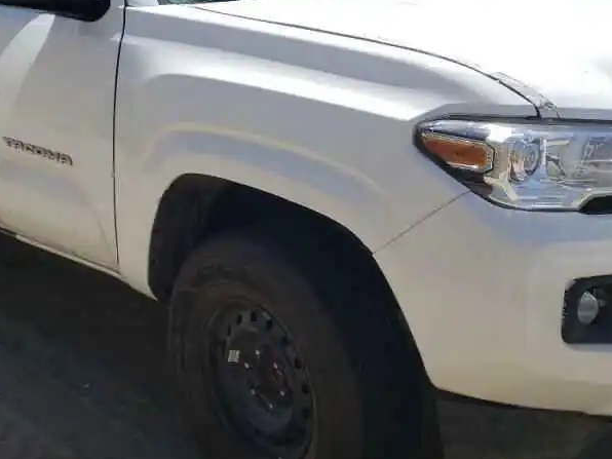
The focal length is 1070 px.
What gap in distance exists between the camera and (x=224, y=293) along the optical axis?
118 inches

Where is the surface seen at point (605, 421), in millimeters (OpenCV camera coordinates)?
(721, 462, 2633)

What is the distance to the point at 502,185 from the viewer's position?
8.02 ft

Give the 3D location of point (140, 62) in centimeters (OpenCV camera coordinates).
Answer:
(-49, -49, 313)

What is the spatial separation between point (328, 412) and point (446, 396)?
12.3 inches

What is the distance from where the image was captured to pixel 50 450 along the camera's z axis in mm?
3603

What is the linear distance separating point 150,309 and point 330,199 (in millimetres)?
2286

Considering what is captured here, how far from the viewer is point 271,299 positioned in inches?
112

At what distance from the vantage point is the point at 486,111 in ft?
8.11

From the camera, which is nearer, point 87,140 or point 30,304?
point 87,140

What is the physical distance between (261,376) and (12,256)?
2.70 m

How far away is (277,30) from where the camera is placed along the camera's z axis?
9.51 ft

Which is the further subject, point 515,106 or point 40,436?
point 40,436

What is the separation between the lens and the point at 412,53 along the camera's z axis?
8.67ft

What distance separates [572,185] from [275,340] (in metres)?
0.94

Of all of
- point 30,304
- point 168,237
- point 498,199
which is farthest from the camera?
point 30,304

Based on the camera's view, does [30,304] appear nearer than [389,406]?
No

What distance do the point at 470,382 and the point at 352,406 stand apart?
339 mm

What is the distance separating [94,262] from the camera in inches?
139

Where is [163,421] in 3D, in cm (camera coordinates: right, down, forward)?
(-50, 67, 380)

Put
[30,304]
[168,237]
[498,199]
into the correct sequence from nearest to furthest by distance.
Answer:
[498,199], [168,237], [30,304]

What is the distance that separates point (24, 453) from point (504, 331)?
6.13 ft

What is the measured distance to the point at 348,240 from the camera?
112 inches
